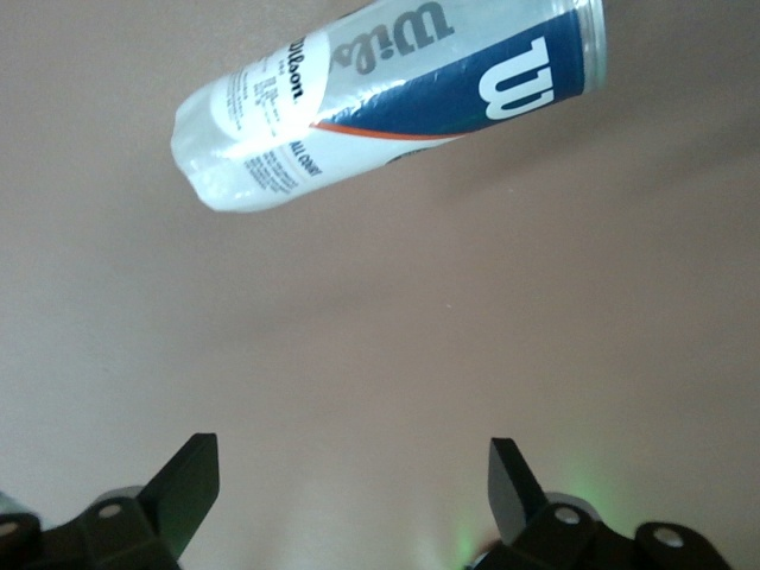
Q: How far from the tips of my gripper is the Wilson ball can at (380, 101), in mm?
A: It's 154 millimeters.
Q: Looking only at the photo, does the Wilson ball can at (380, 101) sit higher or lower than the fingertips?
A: The Wilson ball can at (380, 101) is higher in the photo.
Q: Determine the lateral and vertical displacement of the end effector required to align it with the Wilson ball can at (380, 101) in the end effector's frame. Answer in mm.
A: You'd move 9 millimeters to the right and 143 millimeters up.
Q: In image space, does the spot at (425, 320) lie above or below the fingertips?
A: The spot at (425, 320) appears above the fingertips in the camera image.
